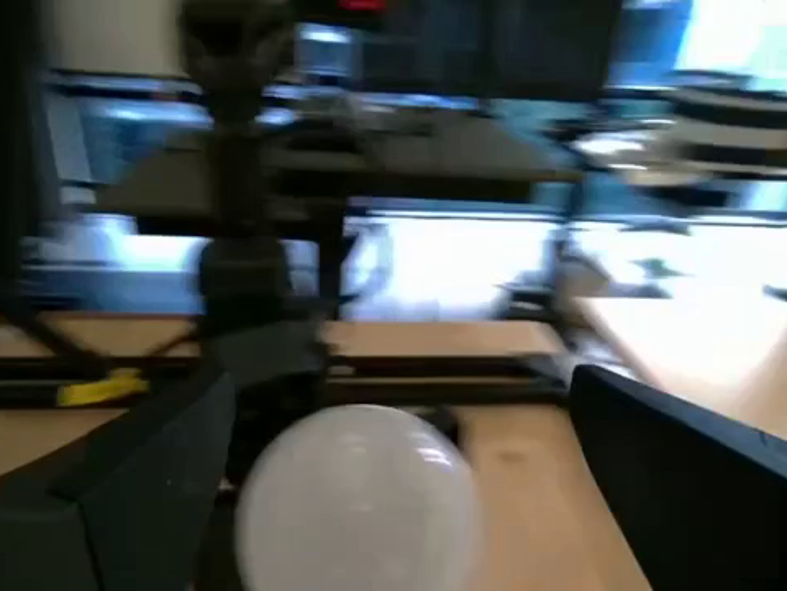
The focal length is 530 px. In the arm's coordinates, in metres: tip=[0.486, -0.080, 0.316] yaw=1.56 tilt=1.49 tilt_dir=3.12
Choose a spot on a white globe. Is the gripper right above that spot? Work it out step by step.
White globe: pixel (358, 517)
Going straight down, the gripper lands at: (395, 475)
Error right in the picture ~ -0.008 m
Error up in the picture ~ -0.007 m
Picture right, in the arm's axes = (cos(yaw), sin(yaw)) = (cos(1.56), sin(1.56)) = (0.011, 1.000)
Picture up, in the arm's axes = (-sin(yaw), cos(yaw)) = (-1.000, 0.011)
Move = error right * picture right + error up * picture up = -0.008 * (0.011, 1.000) + (-0.007) * (-1.000, 0.011) = (0.007, -0.008) m
Goal = tip + move = (0.486, -0.080) + (0.007, -0.008) = (0.493, -0.088) m
Distance to move = sqrt(0.007**2 + (-0.008)**2) = 0.011 m
Lined up (within 0.02 m)? 0.011 < 0.02, so yes
